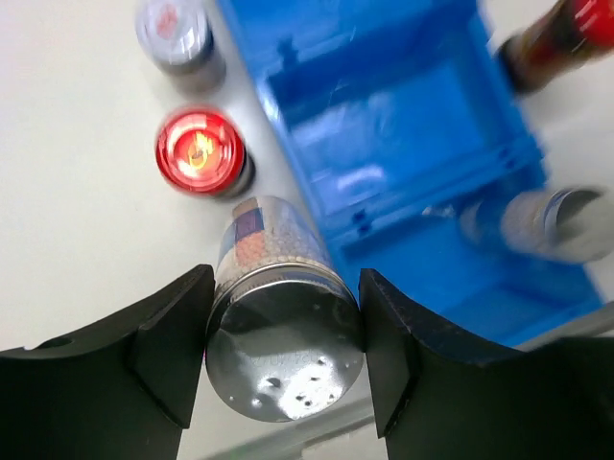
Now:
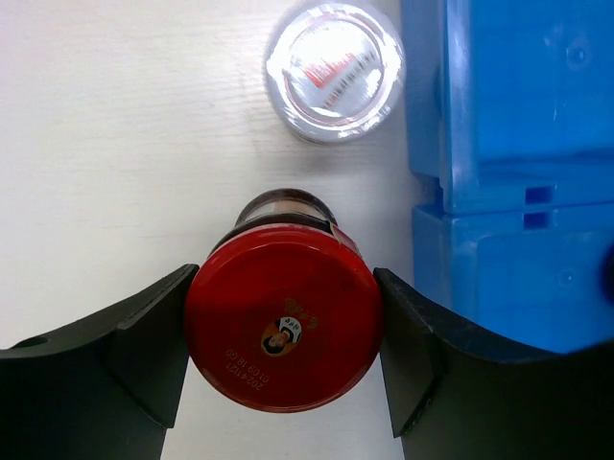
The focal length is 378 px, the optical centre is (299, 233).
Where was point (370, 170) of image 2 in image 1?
[238, 102]
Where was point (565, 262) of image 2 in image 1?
[379, 119]
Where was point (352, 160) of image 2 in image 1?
[225, 100]
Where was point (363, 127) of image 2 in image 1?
[194, 50]
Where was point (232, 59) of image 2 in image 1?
[135, 65]
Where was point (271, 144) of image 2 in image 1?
[173, 106]
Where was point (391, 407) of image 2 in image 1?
on the gripper
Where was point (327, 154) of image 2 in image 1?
[209, 101]
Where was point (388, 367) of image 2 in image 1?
on the gripper
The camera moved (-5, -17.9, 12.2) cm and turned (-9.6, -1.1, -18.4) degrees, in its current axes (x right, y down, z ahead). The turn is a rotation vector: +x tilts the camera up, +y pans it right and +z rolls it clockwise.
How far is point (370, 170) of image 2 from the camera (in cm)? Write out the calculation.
Match in image 1: (238, 102)
Lens distortion: small
With the camera's turn undone = (238, 102) rotated by (9.6, 1.1, 18.4) degrees = (299, 14)
Shift in y = 14 − 170 = -156 px
Pixels from centre = 14 − 233 = -219 px
Depth = (focal length × move down − pixels from centre × move ahead) / shift = (378 × (-17.9) − (-219) × 12.2) / (-156) = (-6766.2 − (-2671.8)) / (-156) = -4094.4 / (-156) = 26.2 cm
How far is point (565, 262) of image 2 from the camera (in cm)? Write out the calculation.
Match in image 1: (379, 119)
Lens distortion: small
With the camera's turn undone = (379, 119) rotated by (9.6, 1.1, 18.4) degrees = (436, 81)
Shift in y = 81 − 262 = -181 px
Pixels from centre = 81 − 233 = -152 px
Depth = (focal length × move down − pixels from centre × move ahead) / shift = (378 × (-17.9) − (-152) × 12.2) / (-181) = (-6766.2 − (-1854.4)) / (-181) = -4911.8 / (-181) = 27.1 cm
